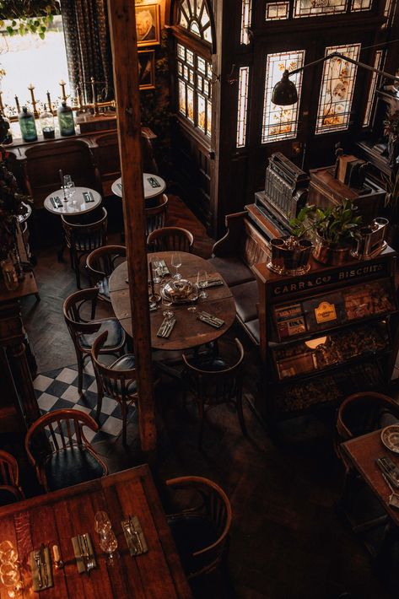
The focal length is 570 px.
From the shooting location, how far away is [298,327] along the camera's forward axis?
15.0 feet

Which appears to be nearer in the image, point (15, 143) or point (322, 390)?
point (322, 390)

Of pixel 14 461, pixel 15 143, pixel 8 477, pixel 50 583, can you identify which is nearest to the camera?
pixel 50 583

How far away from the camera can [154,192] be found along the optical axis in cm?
699

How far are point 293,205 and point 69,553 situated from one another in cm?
344

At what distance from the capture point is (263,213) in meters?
5.79

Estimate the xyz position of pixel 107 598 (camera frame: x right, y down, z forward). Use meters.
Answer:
(-0.49, 1.58, 3.01)

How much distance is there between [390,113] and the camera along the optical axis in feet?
23.2

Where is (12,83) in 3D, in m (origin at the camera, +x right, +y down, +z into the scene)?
(-2.47, -2.86, 7.50)

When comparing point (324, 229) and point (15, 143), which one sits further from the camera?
point (15, 143)

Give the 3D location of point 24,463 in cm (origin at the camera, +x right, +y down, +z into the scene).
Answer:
(-145, 135, 468)

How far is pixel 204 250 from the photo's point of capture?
24.1ft

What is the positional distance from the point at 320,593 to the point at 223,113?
16.4 ft

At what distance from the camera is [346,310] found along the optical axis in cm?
472

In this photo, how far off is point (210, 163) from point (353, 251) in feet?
10.3

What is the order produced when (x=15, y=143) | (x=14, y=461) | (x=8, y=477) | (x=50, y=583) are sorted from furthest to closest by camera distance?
1. (x=15, y=143)
2. (x=8, y=477)
3. (x=14, y=461)
4. (x=50, y=583)

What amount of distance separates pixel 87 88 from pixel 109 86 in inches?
11.7

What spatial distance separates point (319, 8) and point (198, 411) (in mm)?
4764

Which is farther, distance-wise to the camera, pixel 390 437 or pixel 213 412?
pixel 213 412

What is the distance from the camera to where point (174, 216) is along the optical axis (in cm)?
812

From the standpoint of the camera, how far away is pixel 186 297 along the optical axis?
16.9 ft

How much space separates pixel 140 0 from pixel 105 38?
645 mm

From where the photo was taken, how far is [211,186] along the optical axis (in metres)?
7.32
